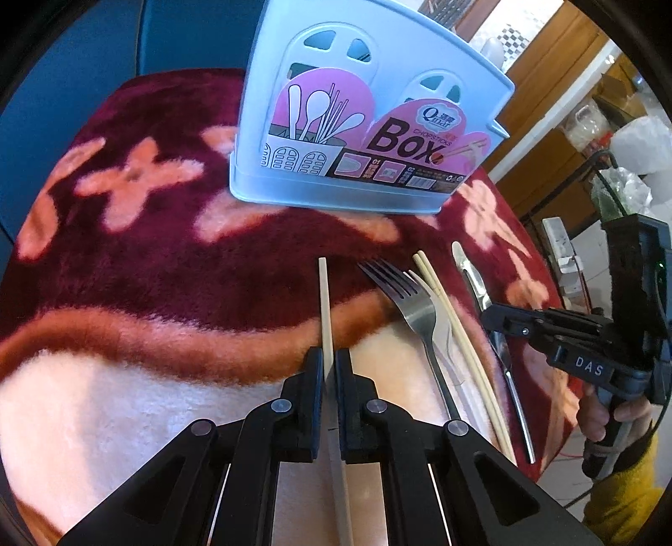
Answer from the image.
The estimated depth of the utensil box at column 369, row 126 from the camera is 118 millimeters.
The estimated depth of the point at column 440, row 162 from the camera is 156 millimeters.
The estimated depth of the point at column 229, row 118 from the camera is 190 millimeters.
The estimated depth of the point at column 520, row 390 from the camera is 156 millimeters.
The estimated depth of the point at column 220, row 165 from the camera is 161 millimeters.
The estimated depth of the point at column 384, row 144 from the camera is 132 millimeters.
